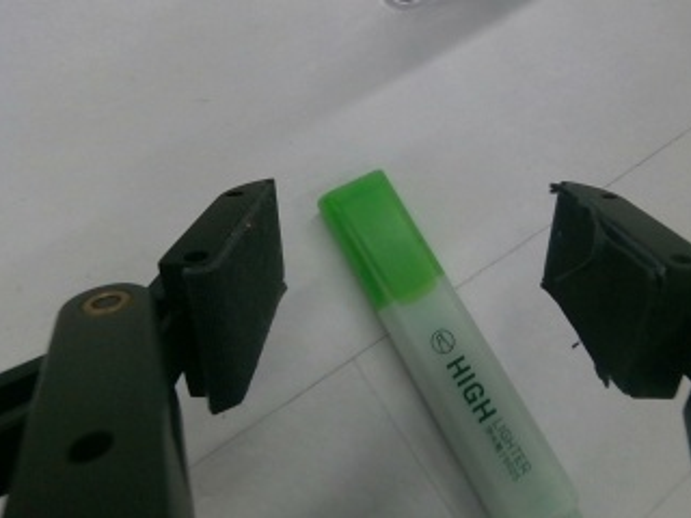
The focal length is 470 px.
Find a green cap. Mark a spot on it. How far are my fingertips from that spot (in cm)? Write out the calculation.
Where the fingertips would meet: at (405, 238), depth ≈ 10.8 cm
Green cap: at (391, 260), depth ≈ 13.9 cm
Ahead = object depth − fingertip depth = 13.9 − 10.8 = 3.1 cm
Right of the fingertips ≈ -0.3 cm
Down from the fingertips ≈ 0.5 cm
Distance = √(ahead² + right² + down²) = √(3.1² + (-0.3)² + 0.5²) = 3.2 cm
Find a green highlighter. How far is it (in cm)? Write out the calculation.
Position in the image: (486, 426)
Opposite edges: (413, 377), (482, 337)
Apparent size = √((482 − 413)² + (377 − 337)²) = 80 px
True size ≈ 2.4 cm
Distance = focal length × true size / apparent size = 470 × 2.4 / 80 = 14.1 cm
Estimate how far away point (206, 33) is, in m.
0.164
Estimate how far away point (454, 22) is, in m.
0.183
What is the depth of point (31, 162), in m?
0.143
